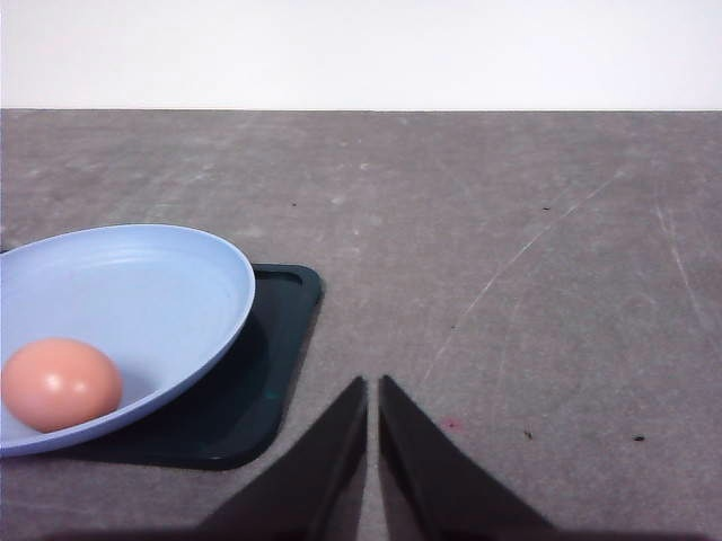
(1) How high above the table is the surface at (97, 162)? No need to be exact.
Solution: 0in
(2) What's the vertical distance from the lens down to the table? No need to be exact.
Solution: 8in
